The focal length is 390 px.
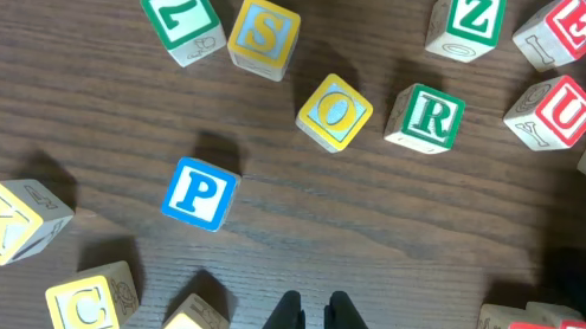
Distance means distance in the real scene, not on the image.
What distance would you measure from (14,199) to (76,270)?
0.05 meters

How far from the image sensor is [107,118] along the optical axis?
22.2 centimetres

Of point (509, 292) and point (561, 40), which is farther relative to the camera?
point (509, 292)

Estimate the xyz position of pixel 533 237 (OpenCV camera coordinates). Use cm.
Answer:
(15.2, 4.6, 23.3)

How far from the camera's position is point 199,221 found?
0.633 feet

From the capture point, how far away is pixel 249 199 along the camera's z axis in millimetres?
225

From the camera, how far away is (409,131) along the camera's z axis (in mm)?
200

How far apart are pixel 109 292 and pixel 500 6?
25.0 cm

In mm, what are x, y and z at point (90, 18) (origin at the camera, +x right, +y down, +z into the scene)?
(-113, -82, 223)

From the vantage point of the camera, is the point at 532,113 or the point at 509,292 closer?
the point at 532,113

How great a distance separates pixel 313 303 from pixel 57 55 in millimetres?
203

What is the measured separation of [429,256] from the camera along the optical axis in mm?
230

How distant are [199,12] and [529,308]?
258mm

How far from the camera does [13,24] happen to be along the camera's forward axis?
0.724 ft

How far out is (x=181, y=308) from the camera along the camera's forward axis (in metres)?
0.20

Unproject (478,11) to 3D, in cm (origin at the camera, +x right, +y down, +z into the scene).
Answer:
(9.9, -8.2, 20.2)

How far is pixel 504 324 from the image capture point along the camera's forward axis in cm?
20.5

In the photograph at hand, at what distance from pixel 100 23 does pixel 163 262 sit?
0.14m

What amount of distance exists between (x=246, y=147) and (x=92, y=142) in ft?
0.28

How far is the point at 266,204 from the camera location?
0.739 ft

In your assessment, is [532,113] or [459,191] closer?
[532,113]
